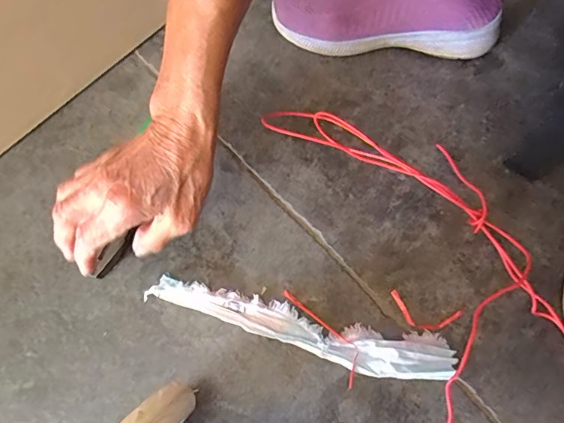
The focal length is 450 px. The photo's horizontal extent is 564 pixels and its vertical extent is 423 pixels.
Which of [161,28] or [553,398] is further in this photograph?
[161,28]

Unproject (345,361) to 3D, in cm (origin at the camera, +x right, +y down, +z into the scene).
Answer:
(5.6, 13.2, 39.8)

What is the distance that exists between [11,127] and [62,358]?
22.9 centimetres

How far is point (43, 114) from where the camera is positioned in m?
0.467

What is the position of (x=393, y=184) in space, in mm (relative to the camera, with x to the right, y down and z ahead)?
(113, -27, 460)

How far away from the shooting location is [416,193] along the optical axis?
0.457 metres

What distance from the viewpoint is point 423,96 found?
488 mm

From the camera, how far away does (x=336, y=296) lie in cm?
42.7

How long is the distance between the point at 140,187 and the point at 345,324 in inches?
8.86

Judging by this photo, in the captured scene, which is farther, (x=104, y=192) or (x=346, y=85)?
(x=346, y=85)

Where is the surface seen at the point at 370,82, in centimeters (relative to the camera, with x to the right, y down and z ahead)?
(9.6, -14.0, 49.3)

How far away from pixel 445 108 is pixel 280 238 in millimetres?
226

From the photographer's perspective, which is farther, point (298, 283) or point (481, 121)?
point (481, 121)

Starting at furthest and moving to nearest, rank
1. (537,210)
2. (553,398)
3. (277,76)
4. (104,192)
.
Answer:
(277,76) > (537,210) > (553,398) > (104,192)

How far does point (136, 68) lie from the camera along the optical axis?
19.59 inches

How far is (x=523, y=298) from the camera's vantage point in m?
0.427

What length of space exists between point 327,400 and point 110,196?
25.4 cm

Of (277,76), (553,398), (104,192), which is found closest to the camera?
(104,192)

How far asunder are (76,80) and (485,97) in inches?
17.03

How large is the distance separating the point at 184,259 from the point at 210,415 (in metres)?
0.142

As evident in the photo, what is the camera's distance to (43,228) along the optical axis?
447mm

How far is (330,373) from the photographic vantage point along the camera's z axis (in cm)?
40.6

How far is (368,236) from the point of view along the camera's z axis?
444 millimetres
